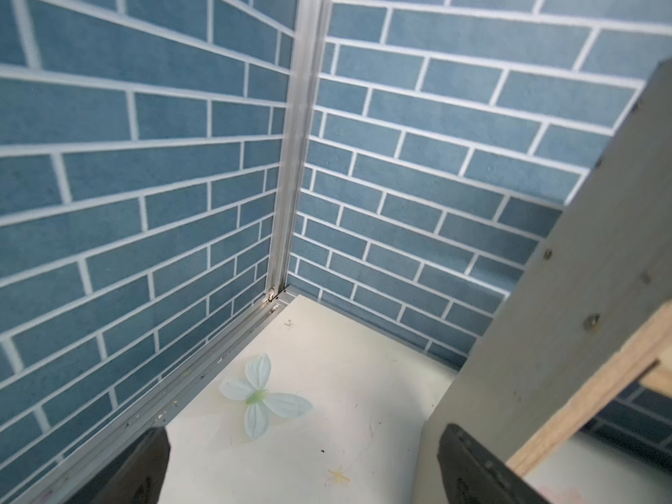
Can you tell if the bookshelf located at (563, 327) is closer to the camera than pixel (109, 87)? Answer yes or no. yes
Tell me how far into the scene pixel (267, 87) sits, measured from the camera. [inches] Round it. 15 inches or so.
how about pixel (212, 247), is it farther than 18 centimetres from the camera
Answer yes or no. yes
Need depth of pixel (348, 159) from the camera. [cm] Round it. 47 centimetres from the camera.
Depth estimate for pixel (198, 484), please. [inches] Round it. 10 inches from the camera.
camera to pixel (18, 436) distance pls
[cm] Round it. About 22 centimetres from the camera.
